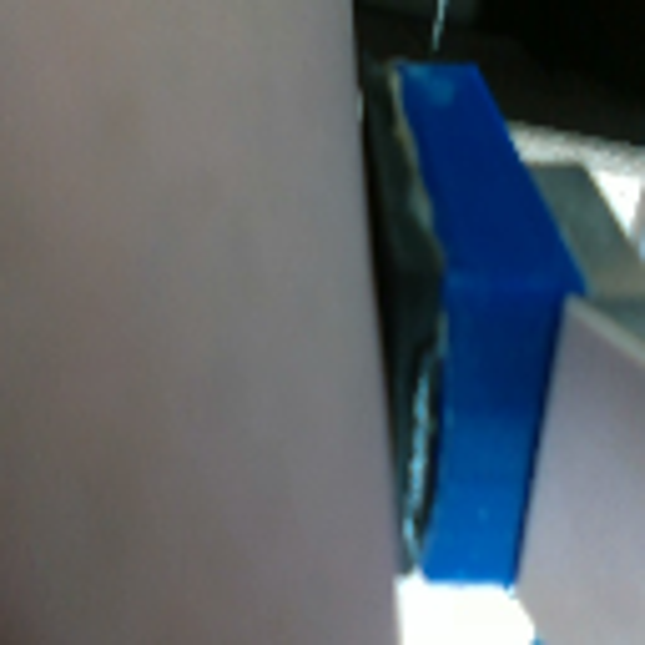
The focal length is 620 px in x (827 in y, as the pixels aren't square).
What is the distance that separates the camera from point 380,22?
0.590 metres

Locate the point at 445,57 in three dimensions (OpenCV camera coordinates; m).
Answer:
(0.120, -0.194, 0.615)

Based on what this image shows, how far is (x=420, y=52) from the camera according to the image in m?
0.603

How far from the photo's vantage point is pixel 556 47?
0.635 meters

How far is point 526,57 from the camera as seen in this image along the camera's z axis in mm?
630

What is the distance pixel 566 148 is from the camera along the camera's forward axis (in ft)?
2.165

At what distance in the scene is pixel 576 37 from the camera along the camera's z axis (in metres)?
0.634

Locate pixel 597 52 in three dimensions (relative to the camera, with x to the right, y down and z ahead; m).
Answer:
(0.280, -0.206, 0.643)

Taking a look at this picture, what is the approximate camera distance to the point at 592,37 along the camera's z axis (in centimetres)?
63.6

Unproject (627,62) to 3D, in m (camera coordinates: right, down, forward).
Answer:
(0.315, -0.200, 0.650)

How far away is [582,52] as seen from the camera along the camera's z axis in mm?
641

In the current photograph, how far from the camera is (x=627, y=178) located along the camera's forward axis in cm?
66.7

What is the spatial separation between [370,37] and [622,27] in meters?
0.263
